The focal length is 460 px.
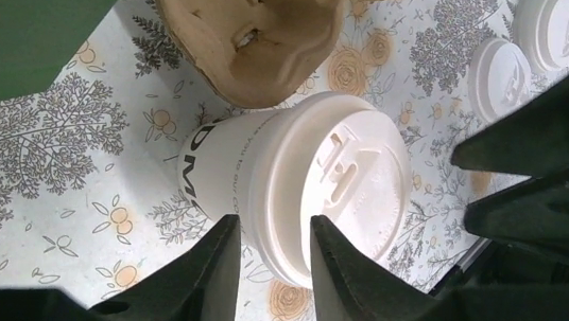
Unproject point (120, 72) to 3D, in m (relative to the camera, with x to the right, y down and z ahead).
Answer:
(-0.091, -0.049, 0.253)

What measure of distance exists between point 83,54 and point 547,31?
0.455 m

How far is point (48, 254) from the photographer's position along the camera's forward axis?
0.787 ft

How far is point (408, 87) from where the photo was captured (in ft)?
1.311

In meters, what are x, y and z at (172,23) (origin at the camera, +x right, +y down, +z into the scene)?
(-0.054, -0.065, 0.218)

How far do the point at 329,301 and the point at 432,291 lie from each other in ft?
1.292

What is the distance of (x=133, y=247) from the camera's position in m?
0.267

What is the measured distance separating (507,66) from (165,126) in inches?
14.33

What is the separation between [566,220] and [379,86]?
0.704 feet

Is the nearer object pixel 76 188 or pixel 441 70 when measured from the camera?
pixel 76 188

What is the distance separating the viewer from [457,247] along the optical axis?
47.0 centimetres

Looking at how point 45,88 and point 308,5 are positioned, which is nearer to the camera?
point 45,88

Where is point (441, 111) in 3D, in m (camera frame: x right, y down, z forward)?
(0.148, -0.046, 0.431)

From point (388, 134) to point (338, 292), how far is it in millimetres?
134

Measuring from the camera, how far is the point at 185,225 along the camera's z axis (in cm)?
28.5

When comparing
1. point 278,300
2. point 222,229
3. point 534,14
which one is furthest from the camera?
point 534,14

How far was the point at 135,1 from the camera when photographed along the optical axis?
253mm

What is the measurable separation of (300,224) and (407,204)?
0.071m

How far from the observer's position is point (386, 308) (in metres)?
0.072

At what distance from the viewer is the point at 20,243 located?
9.12 inches

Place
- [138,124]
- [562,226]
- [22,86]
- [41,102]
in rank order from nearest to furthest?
[562,226] < [22,86] < [41,102] < [138,124]

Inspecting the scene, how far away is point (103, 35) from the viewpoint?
24.5cm

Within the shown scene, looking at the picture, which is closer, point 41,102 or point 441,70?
point 41,102
